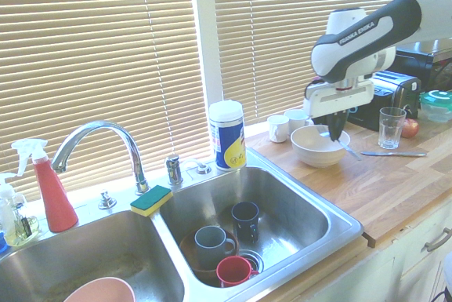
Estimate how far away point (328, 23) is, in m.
0.719
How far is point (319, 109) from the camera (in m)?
0.787
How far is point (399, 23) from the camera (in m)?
0.468
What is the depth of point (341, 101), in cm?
80.3
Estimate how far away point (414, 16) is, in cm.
45.4
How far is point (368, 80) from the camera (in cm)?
79.3
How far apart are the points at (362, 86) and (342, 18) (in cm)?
20.5
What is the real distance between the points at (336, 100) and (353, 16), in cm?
21.1
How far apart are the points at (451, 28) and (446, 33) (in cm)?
1.2
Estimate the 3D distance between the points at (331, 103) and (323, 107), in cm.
2.4
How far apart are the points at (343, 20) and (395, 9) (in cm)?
22.4
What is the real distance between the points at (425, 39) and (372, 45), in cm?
7.7
